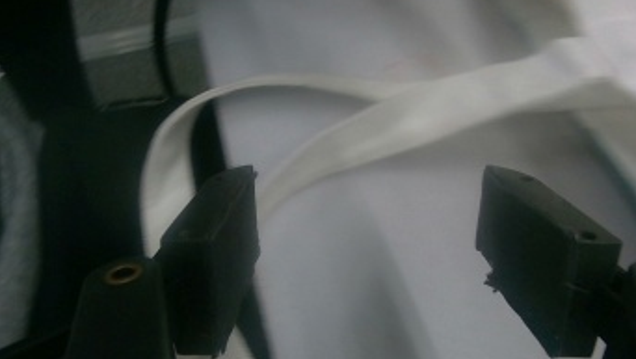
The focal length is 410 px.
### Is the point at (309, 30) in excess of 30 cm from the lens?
No

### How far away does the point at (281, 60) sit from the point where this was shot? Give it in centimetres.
20.3

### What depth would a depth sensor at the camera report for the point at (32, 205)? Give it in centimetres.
23.0

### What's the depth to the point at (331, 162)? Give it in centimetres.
17.0

